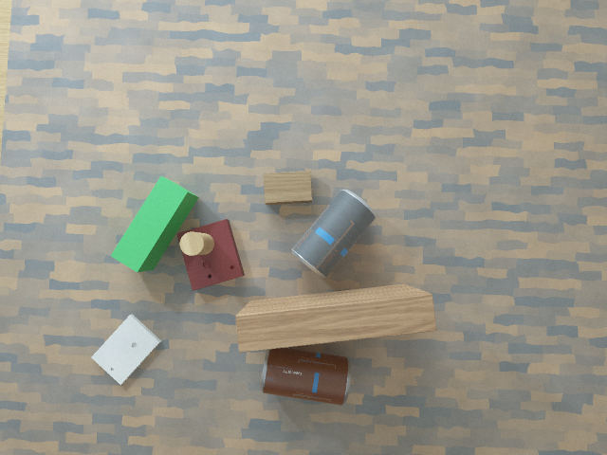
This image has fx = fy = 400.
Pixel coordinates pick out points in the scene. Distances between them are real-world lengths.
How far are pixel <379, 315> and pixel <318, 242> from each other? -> About 13 cm.
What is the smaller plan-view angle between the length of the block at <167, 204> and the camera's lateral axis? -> About 59°.
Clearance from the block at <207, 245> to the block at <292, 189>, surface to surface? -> About 6 cm.
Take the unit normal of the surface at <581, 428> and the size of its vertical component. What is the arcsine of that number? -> About 90°.
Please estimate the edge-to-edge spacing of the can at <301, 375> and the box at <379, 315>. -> About 2 cm.
